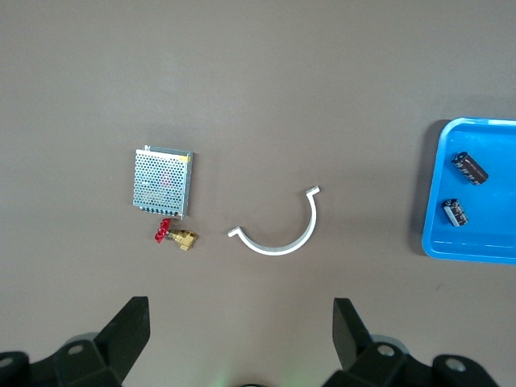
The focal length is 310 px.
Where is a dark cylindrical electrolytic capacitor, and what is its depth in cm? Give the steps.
Position in the image: (464, 163)
Endpoints: (457, 154), (483, 182)
Size in pixels = √((483 - 457)² + (182 - 154)²) = 38 px
Real size ≈ 6.7 cm
Depth = focal length · real size / size in pixels = 310 · 6.7 / 38 = 54.7 cm
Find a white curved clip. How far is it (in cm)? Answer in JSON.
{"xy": [291, 247], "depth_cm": 61.6}
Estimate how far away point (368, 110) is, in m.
0.577
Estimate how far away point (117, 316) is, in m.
0.128
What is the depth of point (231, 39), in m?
0.567
